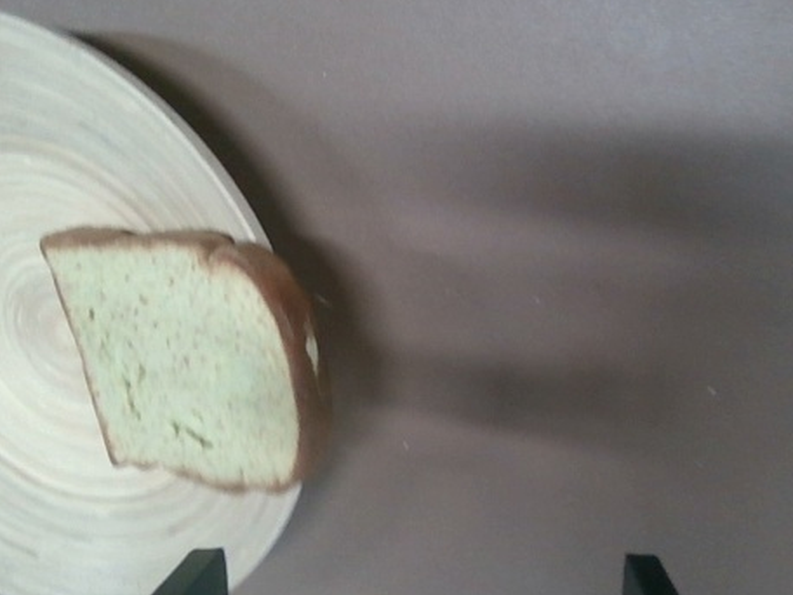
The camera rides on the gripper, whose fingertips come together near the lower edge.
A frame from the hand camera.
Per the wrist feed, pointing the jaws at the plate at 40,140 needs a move up.
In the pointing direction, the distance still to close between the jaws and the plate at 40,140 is 0.14 m.
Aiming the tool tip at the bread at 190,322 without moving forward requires 0.10 m to the left and 0.05 m up.
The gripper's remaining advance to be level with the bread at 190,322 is 0.11 m.
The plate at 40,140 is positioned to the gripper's left.
